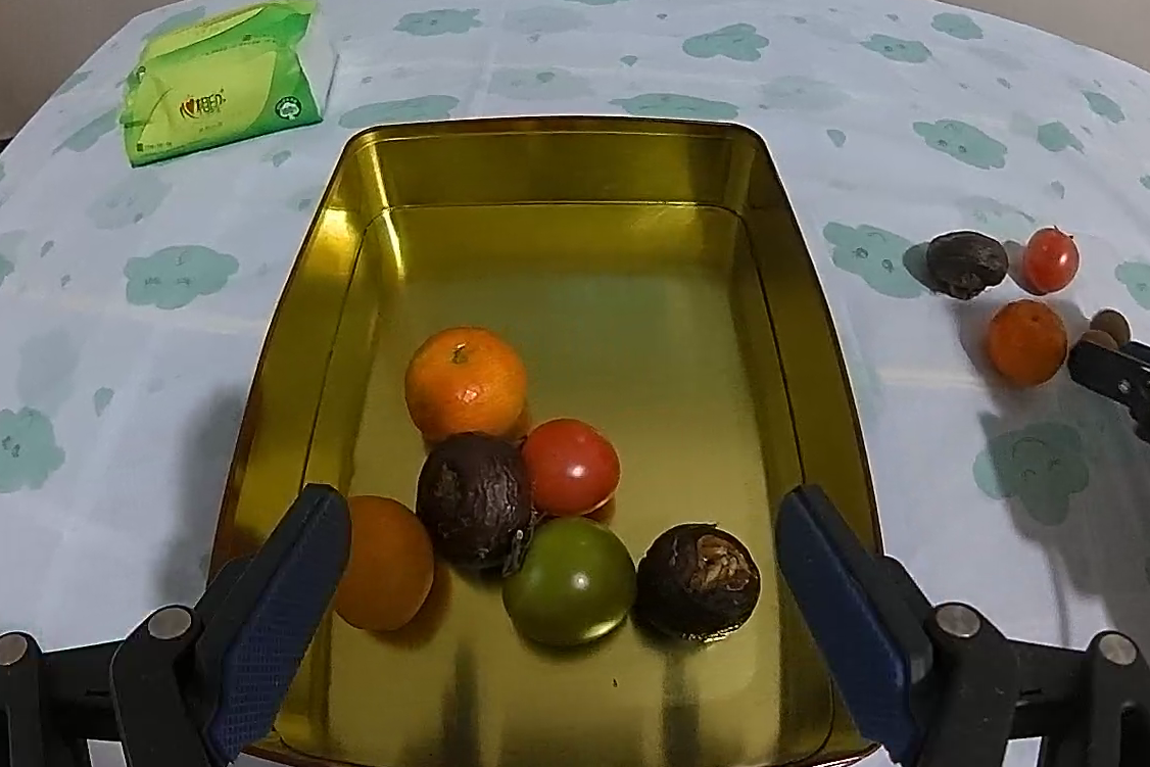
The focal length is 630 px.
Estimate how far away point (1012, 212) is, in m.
0.294
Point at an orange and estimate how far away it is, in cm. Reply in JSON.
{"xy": [388, 576], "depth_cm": 16.0}
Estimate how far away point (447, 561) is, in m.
0.190
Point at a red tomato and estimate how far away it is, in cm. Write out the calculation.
Pixel: (569, 461)
Endpoints: (529, 476), (615, 455)
Apparent span = sqrt((615 - 529)^2 + (476 - 455)^2) = 89 px
True span ≈ 2.7 cm
Distance from the camera = focal length * true span / apparent span = 630 * 2.7 / 89 = 19.1 cm
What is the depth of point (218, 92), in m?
0.303
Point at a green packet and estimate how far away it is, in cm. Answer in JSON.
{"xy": [240, 74], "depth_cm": 30.1}
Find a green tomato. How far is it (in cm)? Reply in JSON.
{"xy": [569, 594], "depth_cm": 15.6}
